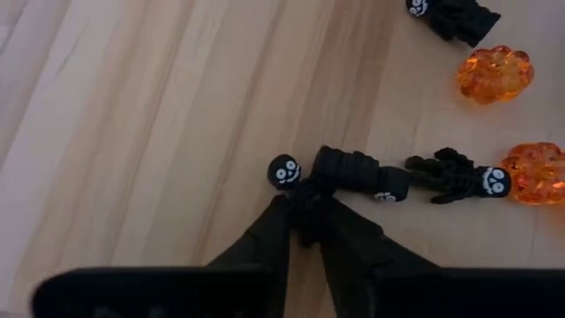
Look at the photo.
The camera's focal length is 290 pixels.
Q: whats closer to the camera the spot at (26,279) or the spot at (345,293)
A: the spot at (345,293)
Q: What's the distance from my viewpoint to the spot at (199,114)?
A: 10.7 cm
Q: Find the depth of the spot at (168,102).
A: 10.8 cm
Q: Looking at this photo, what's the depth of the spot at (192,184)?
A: 10.4 cm
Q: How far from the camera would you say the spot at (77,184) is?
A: 10.5 cm
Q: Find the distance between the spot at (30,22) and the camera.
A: 11.4 cm
